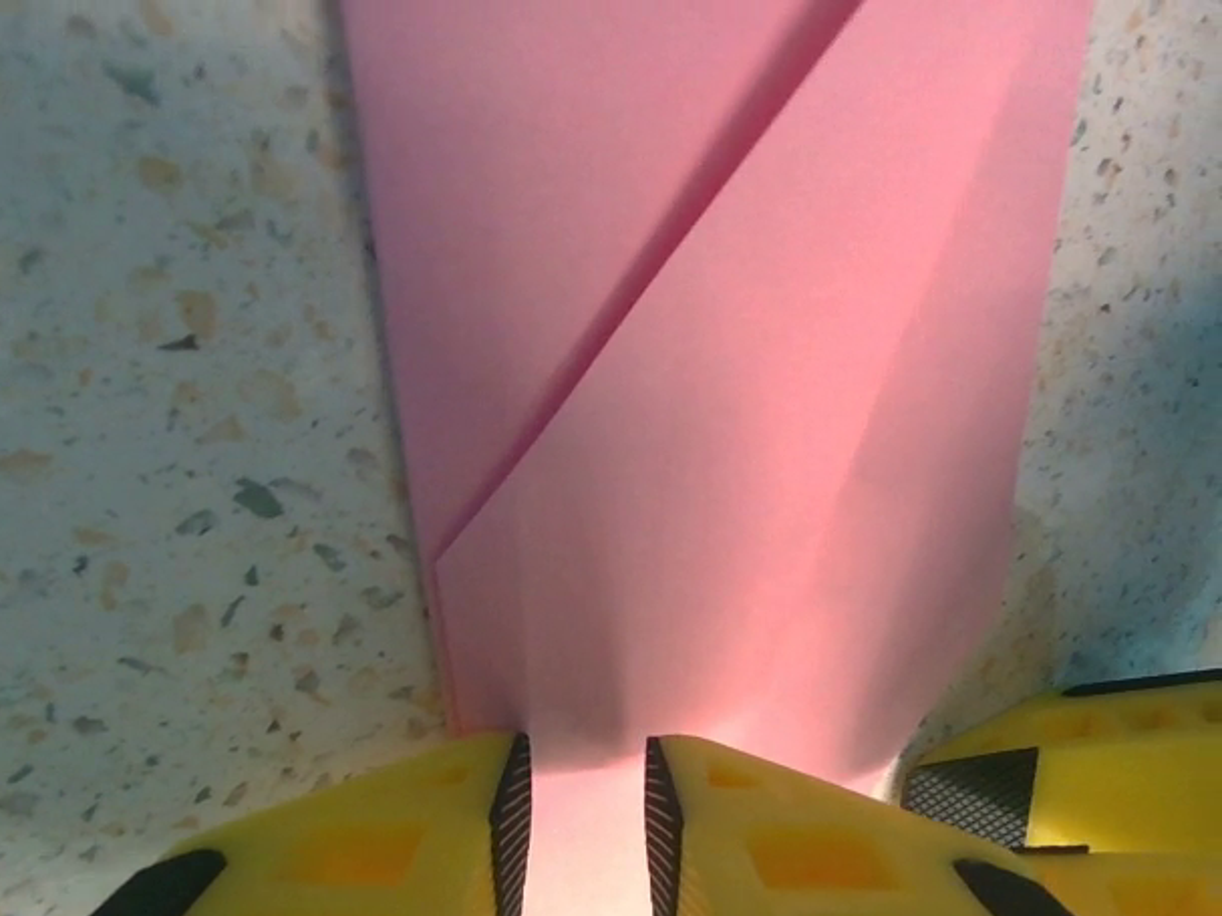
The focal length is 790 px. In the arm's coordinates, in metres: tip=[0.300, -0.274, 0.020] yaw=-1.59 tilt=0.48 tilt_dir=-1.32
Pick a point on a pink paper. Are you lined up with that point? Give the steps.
Pink paper: pixel (719, 252)
Going straight down, the gripper lands at: (560, 731)
Gap right in the image ≈ 0.021 m
Gap up in the image ≈ 0.058 m
Image right, in the arm's axes = (cos(yaw), sin(yaw)) = (cos(-1.59), sin(-1.59)) = (-0.019, -1.000)
Image up, in the arm's axes = (-sin(yaw), cos(yaw)) = (1.000, -0.019)
Move = gap right × image right + gap up × image up = 0.021 × (-0.019, -1.000) + 0.058 × (1.000, -0.019) = (0.058, -0.022) m
Target = tip + move = (0.300, -0.274) + (0.058, -0.022) = (0.358, -0.296) m
Length of the move = √(0.058² + (-0.022)²) = 0.062 m
Lined up (within 0.02 m)? 0.062 ≥ 0.02, so no
